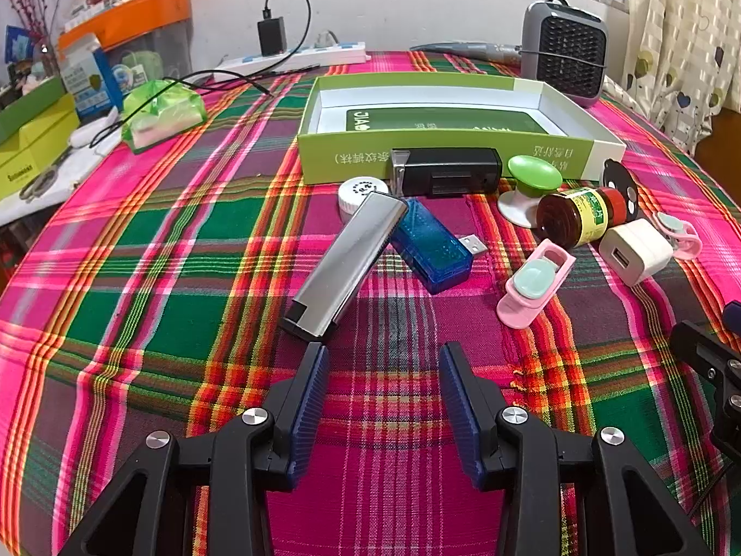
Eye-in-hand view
Prompt: How does the green tray at pixel [347, 147] compare with the pink clip in distance from the camera? Answer farther or closer.
Response: Farther

Prompt: right or left: where does the green knob have to go to get to the silver bar?
Response: Left

Prompt: To put the small white cap at pixel [359, 190] where the pink clip is, should it go right or left in the photo?
Response: Right

Prompt: Suppose the fingers open to 1cm. Is the silver bar narrow enough to slip between them? Return a boolean.
Response: False

Prompt: The green knob: which way does the green tray at pixel [347, 147] have to move to get there, right or left?
Response: Right

Prompt: In the wrist camera's frame, what's the left/right, up/down and forward/back translation from the pink clip at pixel [536, 282] to the blue USB stick at pixel [431, 250]? A rough figure will do.
Response: Left: 4cm, then up: 1cm, then forward: 2cm

Prompt: To get to the green tray at pixel [347, 147], what vertical direction in the photo does the pink clip need to move in?
Response: Up

